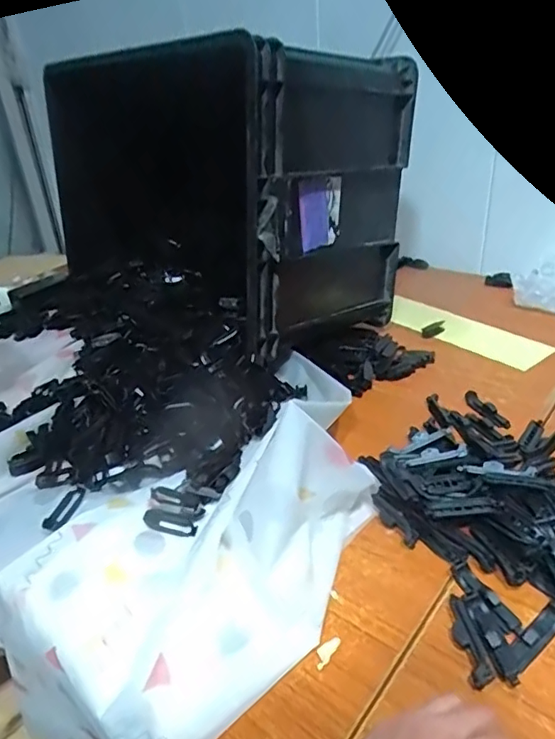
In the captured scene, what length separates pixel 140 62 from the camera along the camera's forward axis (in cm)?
89.9

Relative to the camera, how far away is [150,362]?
0.778 metres

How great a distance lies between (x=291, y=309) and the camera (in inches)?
30.07

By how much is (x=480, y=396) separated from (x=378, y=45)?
69.6cm

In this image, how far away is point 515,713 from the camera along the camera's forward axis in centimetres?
39.9

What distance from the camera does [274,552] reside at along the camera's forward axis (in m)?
0.471

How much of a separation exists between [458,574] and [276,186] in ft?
1.546

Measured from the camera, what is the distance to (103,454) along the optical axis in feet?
2.156

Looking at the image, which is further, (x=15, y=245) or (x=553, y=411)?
(x=15, y=245)

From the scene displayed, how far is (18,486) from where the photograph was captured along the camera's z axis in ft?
2.104

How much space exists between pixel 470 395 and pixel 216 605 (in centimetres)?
44.5

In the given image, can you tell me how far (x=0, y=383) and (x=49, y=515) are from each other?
1.380 feet

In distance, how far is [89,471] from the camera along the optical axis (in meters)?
0.628

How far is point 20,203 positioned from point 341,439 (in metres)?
1.697

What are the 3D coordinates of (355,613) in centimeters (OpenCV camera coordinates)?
(6.9, 21.5, 47.9)

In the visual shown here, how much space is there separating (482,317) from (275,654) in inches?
28.31

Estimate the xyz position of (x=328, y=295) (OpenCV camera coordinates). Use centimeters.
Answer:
(7.6, -11.1, 81.3)

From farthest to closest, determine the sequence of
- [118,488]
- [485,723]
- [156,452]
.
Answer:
[156,452]
[118,488]
[485,723]

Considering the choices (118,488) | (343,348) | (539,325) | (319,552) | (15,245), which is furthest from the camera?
(15,245)

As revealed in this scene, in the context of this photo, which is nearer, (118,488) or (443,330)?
(118,488)

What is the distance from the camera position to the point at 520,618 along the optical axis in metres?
0.470

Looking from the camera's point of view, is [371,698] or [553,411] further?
[553,411]

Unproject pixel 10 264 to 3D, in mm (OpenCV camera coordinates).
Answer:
(-811, -318, 1655)
